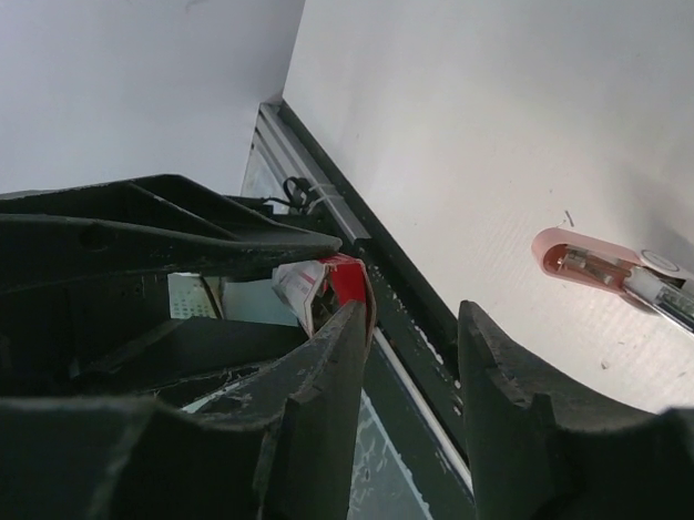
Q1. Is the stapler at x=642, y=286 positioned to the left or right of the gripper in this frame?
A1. right

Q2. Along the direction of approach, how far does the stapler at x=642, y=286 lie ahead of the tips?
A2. 2.5 in

